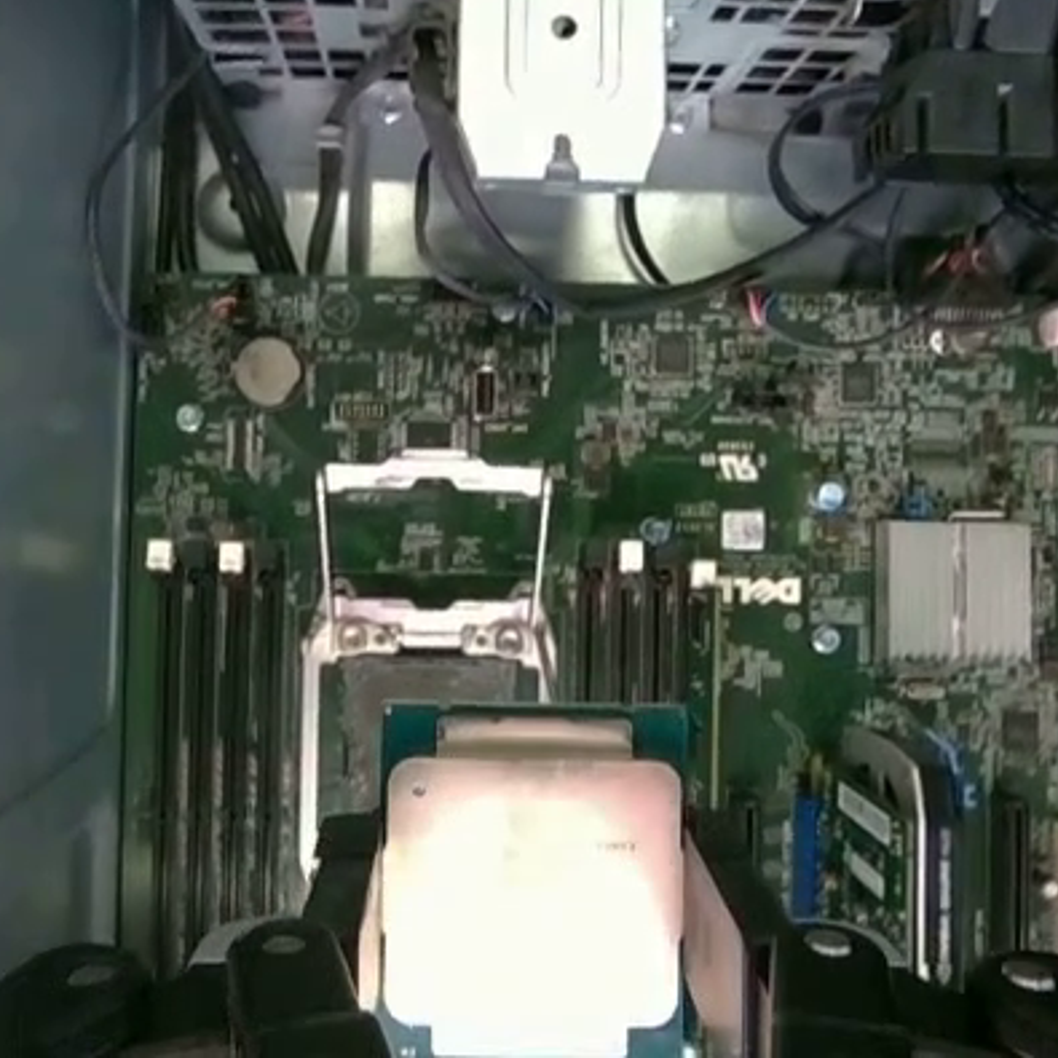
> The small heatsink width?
4.8 centimeters
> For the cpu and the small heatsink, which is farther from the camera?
the small heatsink
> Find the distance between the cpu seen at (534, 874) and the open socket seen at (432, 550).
17.5 centimeters
